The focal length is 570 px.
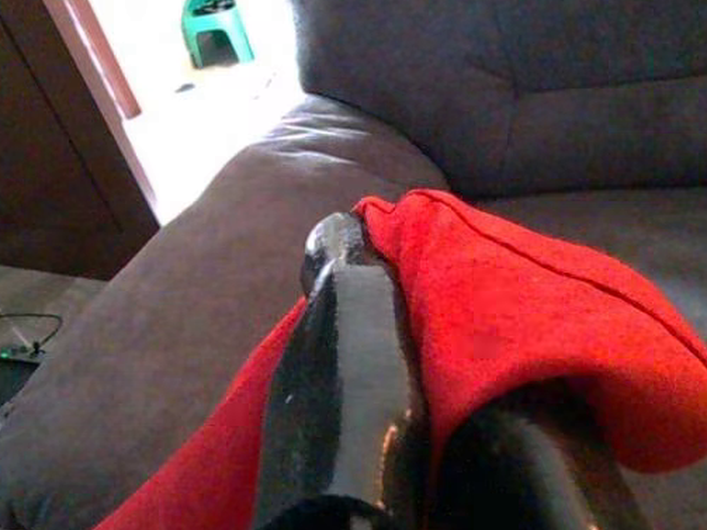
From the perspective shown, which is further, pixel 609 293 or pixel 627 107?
pixel 627 107

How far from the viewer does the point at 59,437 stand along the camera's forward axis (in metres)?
0.38

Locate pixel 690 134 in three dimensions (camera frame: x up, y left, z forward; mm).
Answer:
(141, -363, 608)

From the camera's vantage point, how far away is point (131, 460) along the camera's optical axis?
0.36 meters

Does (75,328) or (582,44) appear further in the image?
(582,44)

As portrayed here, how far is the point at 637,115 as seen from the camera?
0.61 m

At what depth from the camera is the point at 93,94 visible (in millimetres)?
1059

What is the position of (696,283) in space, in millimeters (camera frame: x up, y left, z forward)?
(-15, -301, 502)

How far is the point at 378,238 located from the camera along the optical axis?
0.08 meters

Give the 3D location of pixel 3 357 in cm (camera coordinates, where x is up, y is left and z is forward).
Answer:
(-12.6, 47.8, 76.4)

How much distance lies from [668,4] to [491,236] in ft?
2.12

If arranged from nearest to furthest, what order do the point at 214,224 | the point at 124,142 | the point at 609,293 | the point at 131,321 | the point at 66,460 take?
the point at 609,293 < the point at 66,460 < the point at 131,321 < the point at 214,224 < the point at 124,142

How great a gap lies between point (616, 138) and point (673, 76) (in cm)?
8.3

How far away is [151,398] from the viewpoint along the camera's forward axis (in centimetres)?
38.9

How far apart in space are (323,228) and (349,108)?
0.65 m

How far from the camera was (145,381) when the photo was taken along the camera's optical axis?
39.8 cm

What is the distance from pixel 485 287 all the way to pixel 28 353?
856mm

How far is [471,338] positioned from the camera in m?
0.06

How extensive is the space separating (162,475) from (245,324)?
1.122 feet

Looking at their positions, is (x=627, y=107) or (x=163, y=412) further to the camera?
(x=627, y=107)

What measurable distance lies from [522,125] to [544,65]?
6.9cm

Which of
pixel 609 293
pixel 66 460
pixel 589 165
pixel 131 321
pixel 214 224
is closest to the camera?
pixel 609 293

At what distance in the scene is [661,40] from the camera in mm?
588
